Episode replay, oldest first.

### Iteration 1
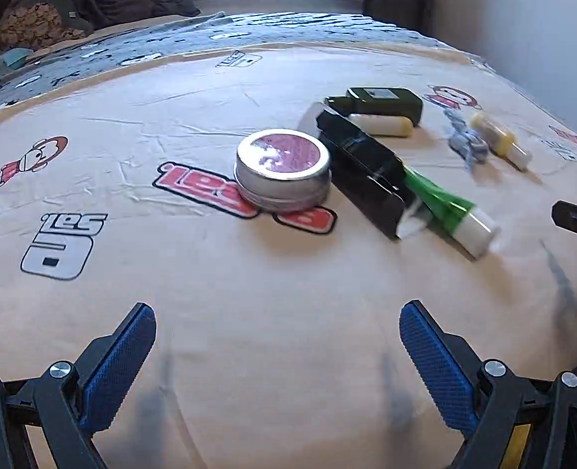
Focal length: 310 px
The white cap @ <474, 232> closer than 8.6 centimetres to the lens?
no
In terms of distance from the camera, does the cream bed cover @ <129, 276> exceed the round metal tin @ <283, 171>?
no
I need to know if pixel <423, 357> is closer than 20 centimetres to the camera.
yes

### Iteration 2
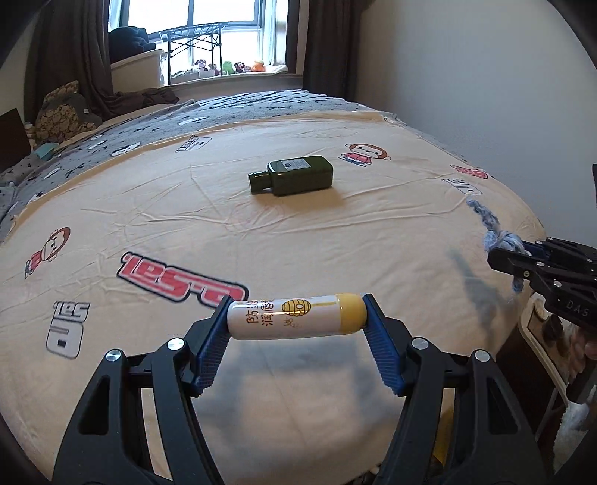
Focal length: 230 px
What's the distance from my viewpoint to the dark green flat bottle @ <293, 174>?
26.7 centimetres
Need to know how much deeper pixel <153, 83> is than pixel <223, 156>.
69.6 centimetres
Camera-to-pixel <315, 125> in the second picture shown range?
53.0 centimetres
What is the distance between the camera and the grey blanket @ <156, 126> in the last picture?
57.1 centimetres
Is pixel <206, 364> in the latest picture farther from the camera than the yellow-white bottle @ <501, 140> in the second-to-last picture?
no
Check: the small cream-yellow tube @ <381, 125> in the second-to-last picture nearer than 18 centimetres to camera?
no
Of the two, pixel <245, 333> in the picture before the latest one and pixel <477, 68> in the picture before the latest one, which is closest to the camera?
pixel <245, 333> in the picture before the latest one
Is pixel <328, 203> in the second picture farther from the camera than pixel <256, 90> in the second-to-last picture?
no
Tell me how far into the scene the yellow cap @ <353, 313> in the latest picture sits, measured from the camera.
9.8 centimetres
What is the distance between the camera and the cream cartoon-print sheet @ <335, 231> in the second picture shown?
22.9 centimetres
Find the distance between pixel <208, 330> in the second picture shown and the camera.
7.9 centimetres
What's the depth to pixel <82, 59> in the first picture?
59.1 centimetres
